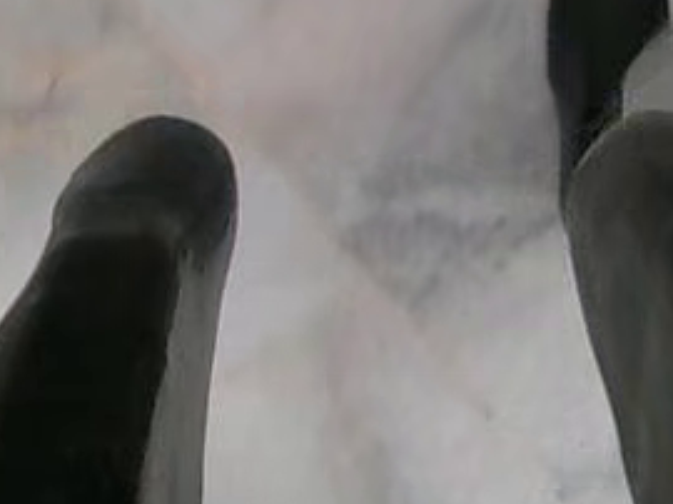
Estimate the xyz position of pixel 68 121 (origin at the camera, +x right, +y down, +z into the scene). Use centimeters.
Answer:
(-17.3, -8.5, 63.9)

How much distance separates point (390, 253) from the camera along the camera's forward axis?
637mm

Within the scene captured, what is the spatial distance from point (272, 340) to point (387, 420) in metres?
0.090

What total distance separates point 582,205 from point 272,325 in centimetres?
55.8

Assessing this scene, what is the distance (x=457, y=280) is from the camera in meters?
0.636

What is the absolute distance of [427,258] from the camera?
635mm

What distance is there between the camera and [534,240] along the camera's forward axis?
625 millimetres

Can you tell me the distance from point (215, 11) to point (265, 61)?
0.044m

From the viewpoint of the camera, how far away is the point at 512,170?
0.616m

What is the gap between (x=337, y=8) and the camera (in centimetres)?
60.5

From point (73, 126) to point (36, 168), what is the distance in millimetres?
38

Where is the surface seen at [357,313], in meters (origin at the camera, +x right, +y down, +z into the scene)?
(0.013, 0.038, 0.648)

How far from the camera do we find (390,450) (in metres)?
0.666

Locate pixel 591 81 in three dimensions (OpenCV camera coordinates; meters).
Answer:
(0.149, -0.100, 0.579)

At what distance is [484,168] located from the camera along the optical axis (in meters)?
0.618

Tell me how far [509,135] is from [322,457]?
0.242m

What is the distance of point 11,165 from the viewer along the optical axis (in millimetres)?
650

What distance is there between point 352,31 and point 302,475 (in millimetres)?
291
